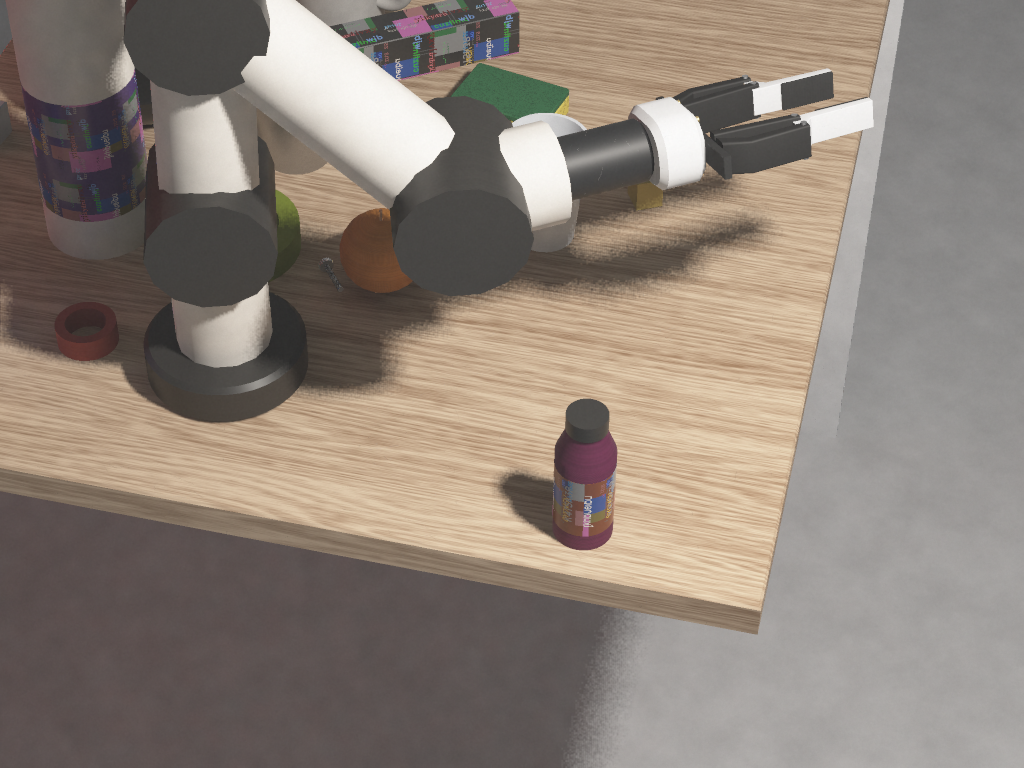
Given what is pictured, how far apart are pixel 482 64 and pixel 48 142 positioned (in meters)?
0.415

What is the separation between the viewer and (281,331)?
65.79 inches

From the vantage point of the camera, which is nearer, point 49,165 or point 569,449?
point 569,449

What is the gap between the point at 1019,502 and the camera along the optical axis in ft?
8.608

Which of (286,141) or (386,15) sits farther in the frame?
(386,15)

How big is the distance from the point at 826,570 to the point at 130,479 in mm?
1146

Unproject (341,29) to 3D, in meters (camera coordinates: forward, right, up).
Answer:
(1.937, -0.150, 0.312)

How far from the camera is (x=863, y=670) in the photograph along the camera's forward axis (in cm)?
244.0

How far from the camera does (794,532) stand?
2.587m

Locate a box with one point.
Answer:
(436, 36)

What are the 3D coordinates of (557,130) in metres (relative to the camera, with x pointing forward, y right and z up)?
(1.772, 0.037, 0.204)

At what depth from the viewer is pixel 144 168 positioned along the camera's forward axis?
176.3 cm

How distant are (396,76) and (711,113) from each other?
46.2 centimetres

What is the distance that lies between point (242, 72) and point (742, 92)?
36.7 cm

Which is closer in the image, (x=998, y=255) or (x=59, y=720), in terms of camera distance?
(x=59, y=720)

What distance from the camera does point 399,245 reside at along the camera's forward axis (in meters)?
1.462

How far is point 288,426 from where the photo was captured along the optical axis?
5.405 ft

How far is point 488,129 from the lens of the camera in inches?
58.72
